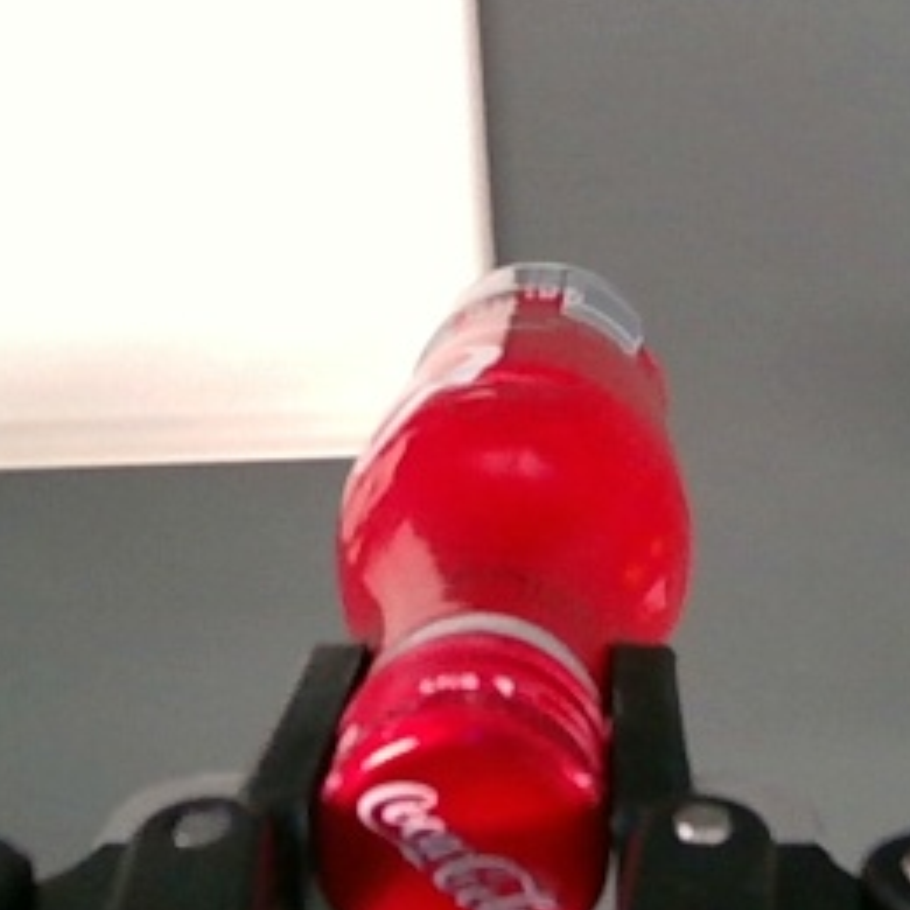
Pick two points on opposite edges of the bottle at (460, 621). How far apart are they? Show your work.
True size: about 4.6 cm
Opposite edges: (344, 615), (669, 633)
Size in pixels = sqrt((669 - 344)^2 + (633 - 615)^2) = 325 px
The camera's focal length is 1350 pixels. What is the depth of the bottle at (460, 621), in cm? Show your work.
Depth = focal length * true size / size in pixels = 1350 * 4.6 / 325 = 19.1 cm
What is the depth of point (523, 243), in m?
0.55
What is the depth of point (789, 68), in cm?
53.4
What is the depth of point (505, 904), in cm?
12.9
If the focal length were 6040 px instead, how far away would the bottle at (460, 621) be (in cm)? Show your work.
Depth = focal length * true size / size in pixels = 6040 * 4.6 / 325 = 85.5 cm
